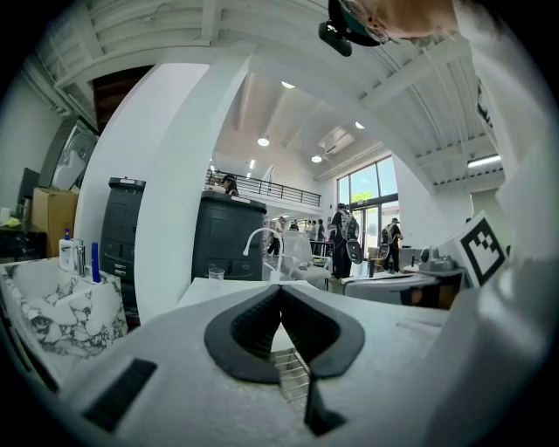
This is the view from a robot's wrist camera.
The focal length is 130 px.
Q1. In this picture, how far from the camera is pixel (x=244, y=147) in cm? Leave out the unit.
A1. 560

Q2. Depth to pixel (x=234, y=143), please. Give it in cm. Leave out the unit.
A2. 539

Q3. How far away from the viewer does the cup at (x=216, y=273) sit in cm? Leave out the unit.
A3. 60

